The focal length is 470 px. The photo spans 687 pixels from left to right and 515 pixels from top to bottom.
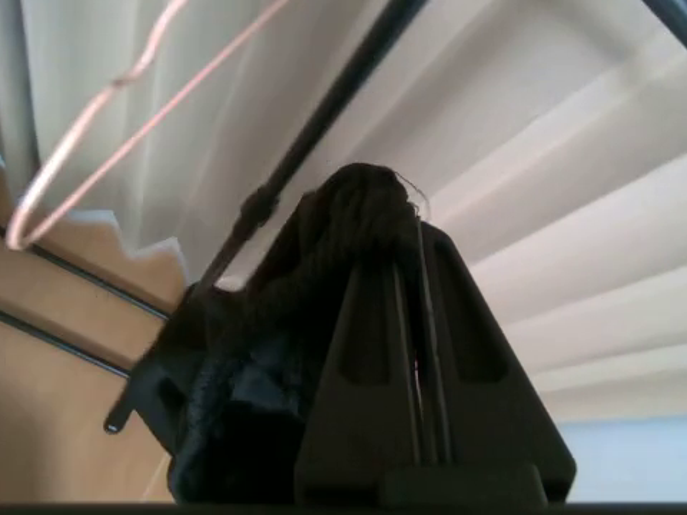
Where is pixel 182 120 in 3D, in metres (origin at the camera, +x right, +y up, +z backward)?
(-0.267, 0.228, -0.792)

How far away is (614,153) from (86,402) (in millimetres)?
1146

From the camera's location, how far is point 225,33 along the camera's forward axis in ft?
2.087

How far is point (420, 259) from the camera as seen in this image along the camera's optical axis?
101 millimetres

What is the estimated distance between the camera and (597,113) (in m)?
0.504

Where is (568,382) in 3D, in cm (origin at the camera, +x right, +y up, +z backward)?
(53.3, -29.6, -106.6)

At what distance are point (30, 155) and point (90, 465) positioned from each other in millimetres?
679

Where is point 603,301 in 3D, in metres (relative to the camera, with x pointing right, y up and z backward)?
(0.445, -0.075, -0.769)

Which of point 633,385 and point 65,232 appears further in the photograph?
point 65,232

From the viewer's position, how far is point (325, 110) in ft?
1.162

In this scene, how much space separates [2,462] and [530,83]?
118.3 cm

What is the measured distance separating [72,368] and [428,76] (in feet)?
3.289

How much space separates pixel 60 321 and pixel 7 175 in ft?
1.170

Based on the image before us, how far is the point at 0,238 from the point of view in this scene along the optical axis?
43.91 inches

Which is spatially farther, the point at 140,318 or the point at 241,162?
the point at 140,318

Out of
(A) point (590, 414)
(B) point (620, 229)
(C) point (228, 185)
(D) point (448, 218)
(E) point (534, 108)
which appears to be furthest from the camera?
(A) point (590, 414)

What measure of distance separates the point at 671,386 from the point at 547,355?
0.251 metres

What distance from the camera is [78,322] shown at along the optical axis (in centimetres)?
112.6

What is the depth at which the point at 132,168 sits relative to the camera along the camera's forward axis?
3.042 feet

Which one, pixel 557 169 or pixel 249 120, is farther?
pixel 249 120

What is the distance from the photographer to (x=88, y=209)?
1.216m

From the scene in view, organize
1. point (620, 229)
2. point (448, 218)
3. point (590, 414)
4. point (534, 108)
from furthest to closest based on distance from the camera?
point (590, 414) → point (448, 218) → point (620, 229) → point (534, 108)

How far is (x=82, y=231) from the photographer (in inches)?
47.44
